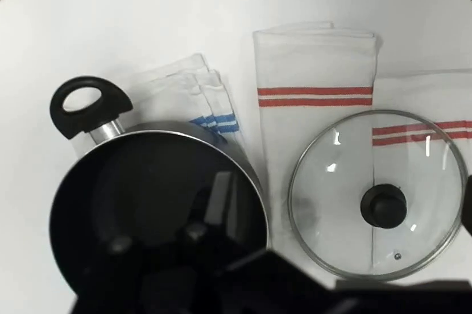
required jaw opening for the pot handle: 7.8 cm
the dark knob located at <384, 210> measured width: 5.8 cm
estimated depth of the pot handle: 44.2 cm
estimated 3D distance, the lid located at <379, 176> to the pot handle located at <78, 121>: 38.5 cm
